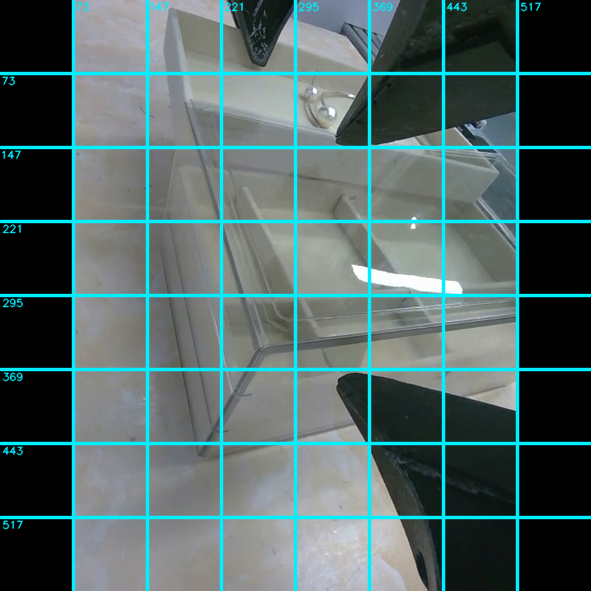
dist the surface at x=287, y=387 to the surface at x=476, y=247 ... 22.4 centimetres
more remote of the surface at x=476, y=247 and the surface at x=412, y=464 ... the surface at x=476, y=247
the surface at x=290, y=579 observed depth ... 17.8 centimetres
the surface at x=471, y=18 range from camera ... 6.7 centimetres
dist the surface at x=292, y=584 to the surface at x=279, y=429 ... 6.1 centimetres
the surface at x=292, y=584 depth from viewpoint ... 17.7 centimetres
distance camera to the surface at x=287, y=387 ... 15.8 centimetres
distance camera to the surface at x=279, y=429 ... 19.9 centimetres
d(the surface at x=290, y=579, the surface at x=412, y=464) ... 12.7 centimetres
